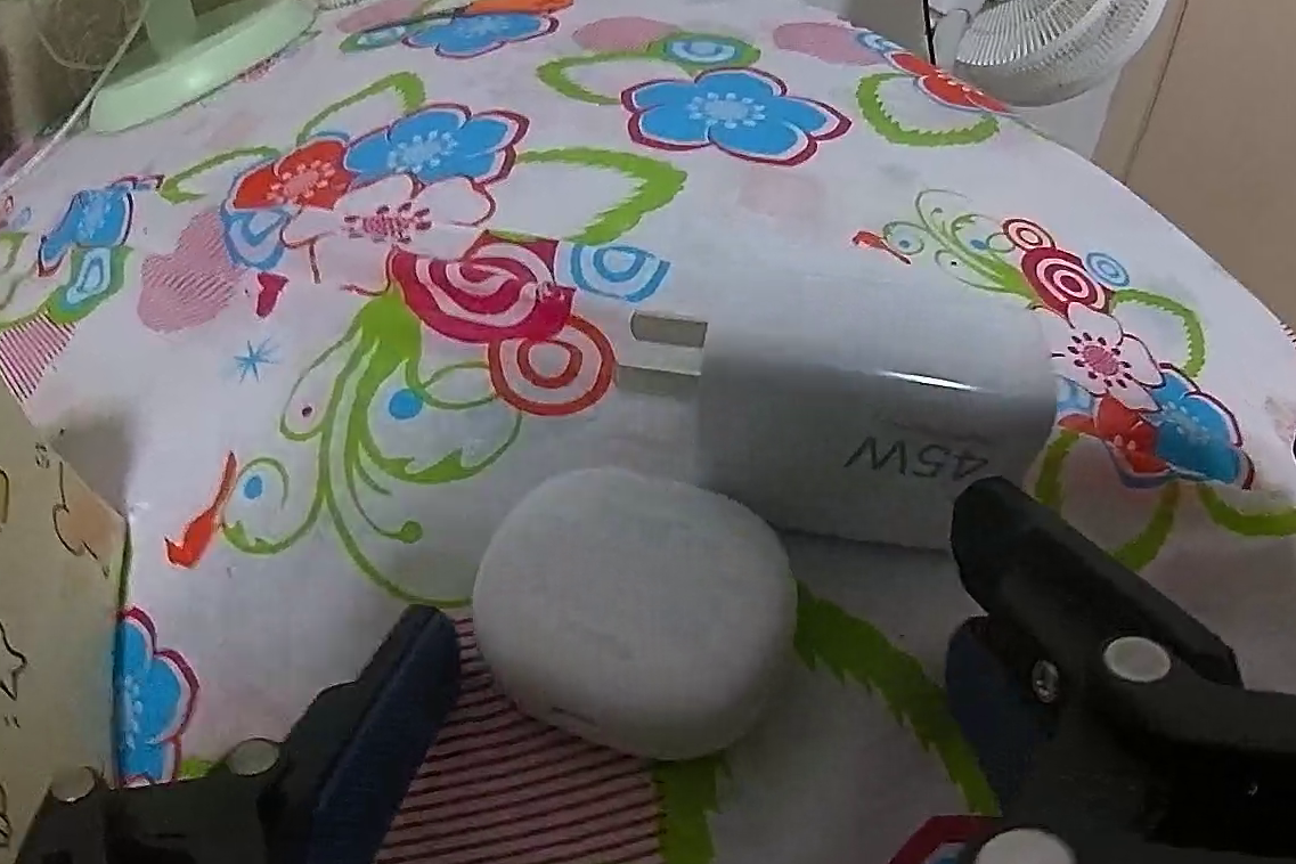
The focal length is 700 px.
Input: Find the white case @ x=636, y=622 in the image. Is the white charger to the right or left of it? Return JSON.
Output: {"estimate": "right"}
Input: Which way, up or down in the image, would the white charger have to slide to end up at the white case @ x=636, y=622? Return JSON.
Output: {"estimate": "down"}
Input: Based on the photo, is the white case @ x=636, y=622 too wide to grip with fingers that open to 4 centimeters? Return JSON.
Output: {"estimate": true}
